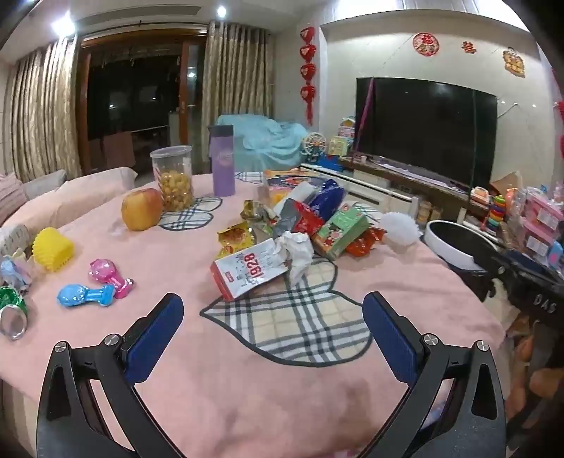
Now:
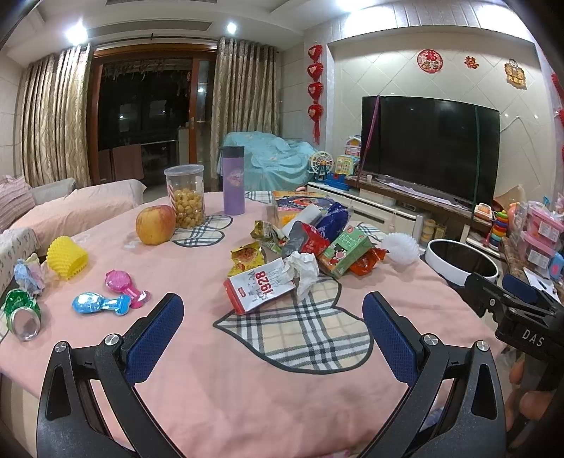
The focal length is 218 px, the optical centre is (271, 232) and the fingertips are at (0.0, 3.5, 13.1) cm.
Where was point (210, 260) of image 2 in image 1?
[198, 244]
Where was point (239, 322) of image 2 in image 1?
[228, 309]
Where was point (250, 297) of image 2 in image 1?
[239, 282]
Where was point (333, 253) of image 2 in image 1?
[328, 233]
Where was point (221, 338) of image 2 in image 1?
[209, 327]
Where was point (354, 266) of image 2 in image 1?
[351, 247]
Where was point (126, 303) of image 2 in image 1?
[109, 293]
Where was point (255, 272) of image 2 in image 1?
[243, 254]
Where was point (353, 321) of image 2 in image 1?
[351, 306]
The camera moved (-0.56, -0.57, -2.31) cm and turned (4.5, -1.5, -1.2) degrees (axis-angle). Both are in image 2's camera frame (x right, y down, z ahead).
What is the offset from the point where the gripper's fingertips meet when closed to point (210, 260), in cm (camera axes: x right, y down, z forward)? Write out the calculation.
In image 1: (198, 244)
Lens distortion: small
With the camera's turn undone = (198, 244) rotated by (-4.5, 1.5, 1.2) degrees = (203, 260)
Shift in x = 203 - 210 = -7 px, too small to triangulate
Depth by eye ~ 37.6 cm
Right of the camera ~ -10.8 cm
Down from the camera ~ 5.1 cm
From the fingertips = (right, down, depth) - fingertips = (-10.8, 5.1, 37.6) - (0.0, 3.5, 13.1) = (-10.8, 1.6, 24.5) cm
Is that point where the fingertips would close? no
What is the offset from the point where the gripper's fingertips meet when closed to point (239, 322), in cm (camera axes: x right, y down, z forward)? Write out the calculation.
In image 1: (228, 309)
Lens distortion: small
With the camera's turn undone = (228, 309) rotated by (-4.5, 1.5, 1.2) degrees = (231, 328)
Shift in x = 231 - 239 = -8 px, too small to triangulate
Depth by eye ~ 25.1 cm
Right of the camera ~ -4.0 cm
Down from the camera ~ 11.1 cm
From the fingertips = (right, down, depth) - fingertips = (-4.0, 11.1, 25.1) - (0.0, 3.5, 13.1) = (-4.0, 7.6, 12.0) cm
Is that point where the fingertips would close? no
